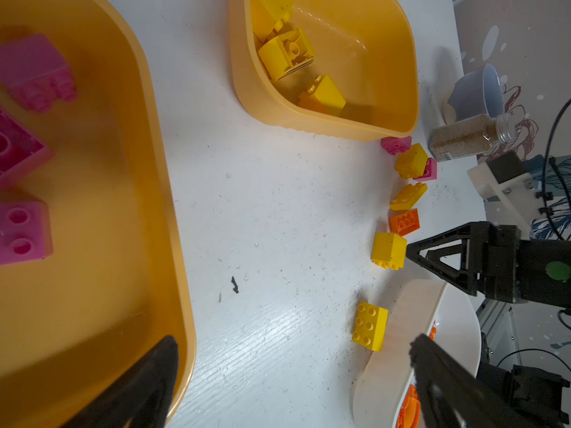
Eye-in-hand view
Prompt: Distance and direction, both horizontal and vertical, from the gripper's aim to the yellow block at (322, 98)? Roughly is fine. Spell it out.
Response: right by three centimetres, up by seven centimetres

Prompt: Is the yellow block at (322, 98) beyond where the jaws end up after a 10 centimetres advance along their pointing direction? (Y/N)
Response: Y

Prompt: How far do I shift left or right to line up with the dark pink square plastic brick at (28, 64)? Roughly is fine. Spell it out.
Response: left by fifteen centimetres

